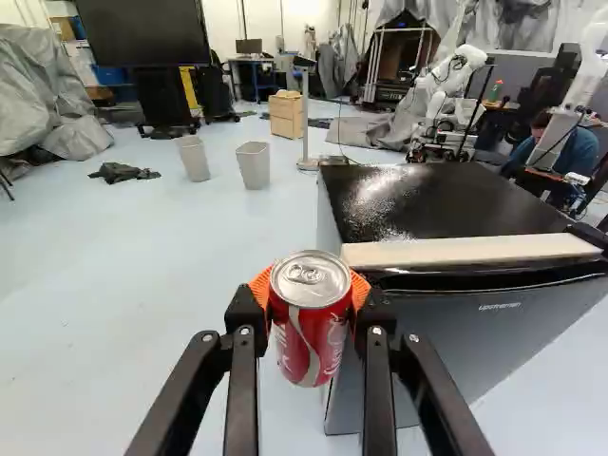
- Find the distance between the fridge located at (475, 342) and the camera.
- About 407 mm
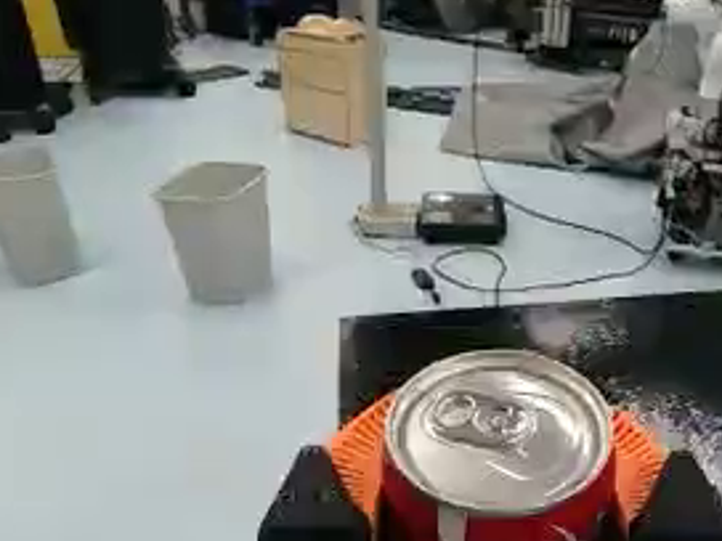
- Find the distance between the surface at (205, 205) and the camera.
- About 2045 mm
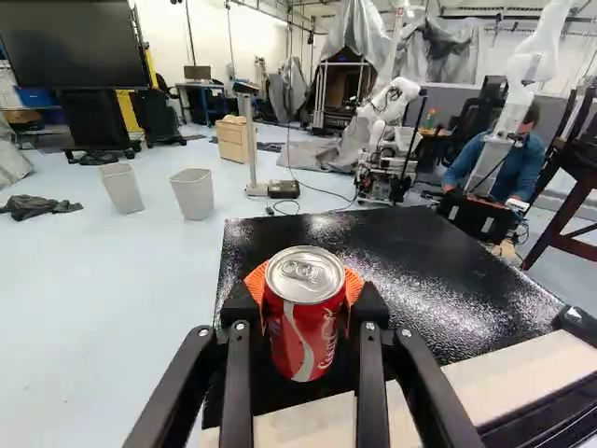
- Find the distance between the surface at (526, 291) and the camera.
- About 322 mm
